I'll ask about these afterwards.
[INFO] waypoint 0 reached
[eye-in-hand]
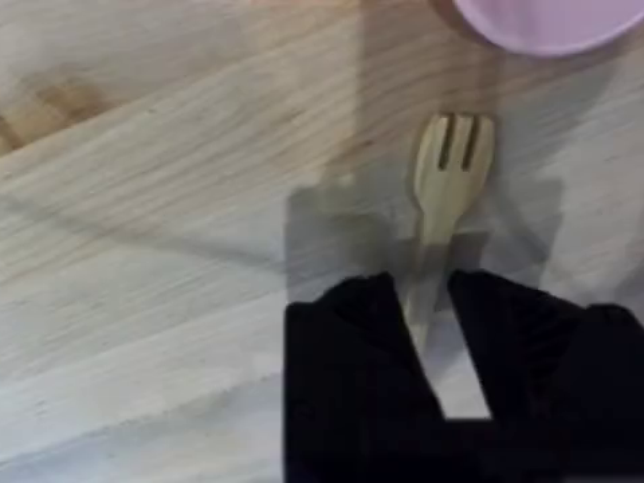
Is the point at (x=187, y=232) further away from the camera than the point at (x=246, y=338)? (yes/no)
No

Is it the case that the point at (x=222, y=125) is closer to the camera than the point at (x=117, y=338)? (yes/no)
Yes

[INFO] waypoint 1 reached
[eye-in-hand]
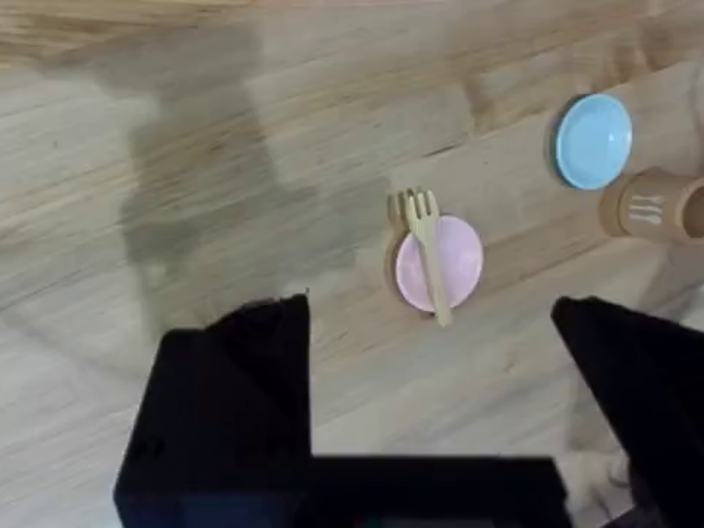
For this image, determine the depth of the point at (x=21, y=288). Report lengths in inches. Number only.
13.1

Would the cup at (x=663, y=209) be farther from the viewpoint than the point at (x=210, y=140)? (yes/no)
Yes

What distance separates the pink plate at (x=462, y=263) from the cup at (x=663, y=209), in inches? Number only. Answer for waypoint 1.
7.0

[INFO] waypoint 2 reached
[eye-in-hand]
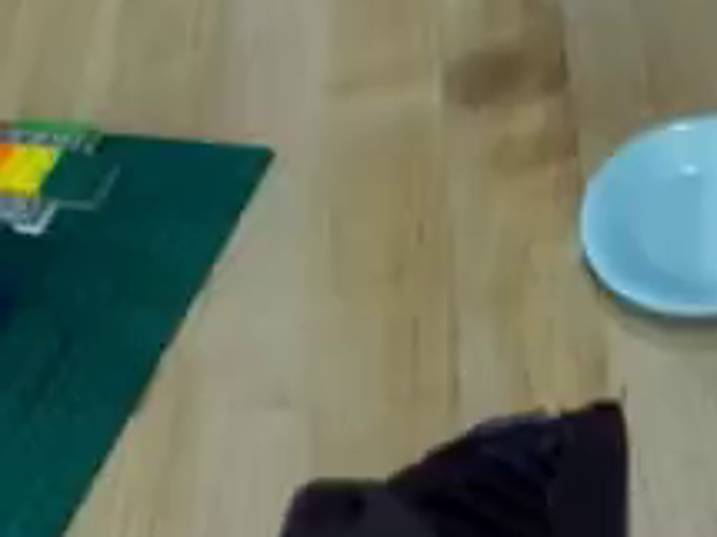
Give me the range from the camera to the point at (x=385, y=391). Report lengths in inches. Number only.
14.8

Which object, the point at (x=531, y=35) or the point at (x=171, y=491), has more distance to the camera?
point at (x=531, y=35)

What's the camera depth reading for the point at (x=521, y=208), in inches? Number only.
15.9

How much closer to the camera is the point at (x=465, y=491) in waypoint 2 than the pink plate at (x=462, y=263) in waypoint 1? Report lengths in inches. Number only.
12.1

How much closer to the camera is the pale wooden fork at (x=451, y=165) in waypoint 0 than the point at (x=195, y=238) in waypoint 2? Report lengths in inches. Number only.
10.5

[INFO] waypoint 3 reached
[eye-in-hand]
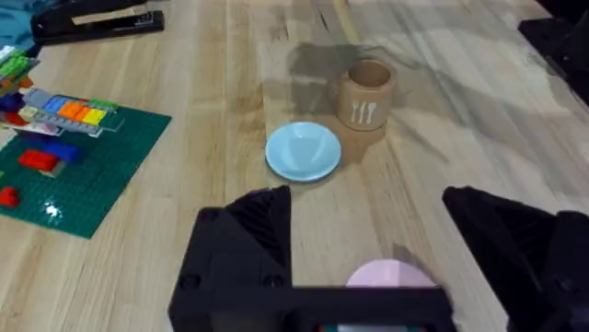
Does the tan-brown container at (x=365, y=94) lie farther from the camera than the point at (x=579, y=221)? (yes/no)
Yes

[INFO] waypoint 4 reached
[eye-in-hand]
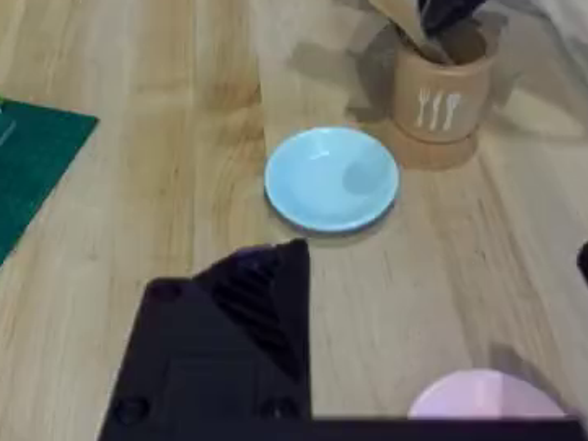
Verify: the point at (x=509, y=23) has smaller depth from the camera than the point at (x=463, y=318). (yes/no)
No

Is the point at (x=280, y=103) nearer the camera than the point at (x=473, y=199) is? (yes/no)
No

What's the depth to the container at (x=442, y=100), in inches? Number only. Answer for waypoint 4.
13.7

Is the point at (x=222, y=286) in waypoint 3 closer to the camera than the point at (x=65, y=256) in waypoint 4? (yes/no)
Yes

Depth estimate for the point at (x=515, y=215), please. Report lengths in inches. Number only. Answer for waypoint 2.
15.9

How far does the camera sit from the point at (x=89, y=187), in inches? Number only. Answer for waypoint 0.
6.8

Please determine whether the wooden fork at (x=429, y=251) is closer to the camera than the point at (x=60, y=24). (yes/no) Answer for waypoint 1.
No

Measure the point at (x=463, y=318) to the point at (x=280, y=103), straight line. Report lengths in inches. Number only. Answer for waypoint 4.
7.5

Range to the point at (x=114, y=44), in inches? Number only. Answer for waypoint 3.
19.4

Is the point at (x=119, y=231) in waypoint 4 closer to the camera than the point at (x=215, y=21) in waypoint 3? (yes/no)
Yes

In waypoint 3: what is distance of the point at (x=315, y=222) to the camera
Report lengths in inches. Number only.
12.3

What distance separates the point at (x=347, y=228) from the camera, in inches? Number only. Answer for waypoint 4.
13.0

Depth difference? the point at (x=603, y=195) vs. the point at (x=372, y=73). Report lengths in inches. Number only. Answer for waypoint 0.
1.4

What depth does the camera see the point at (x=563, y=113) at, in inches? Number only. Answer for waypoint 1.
18.4

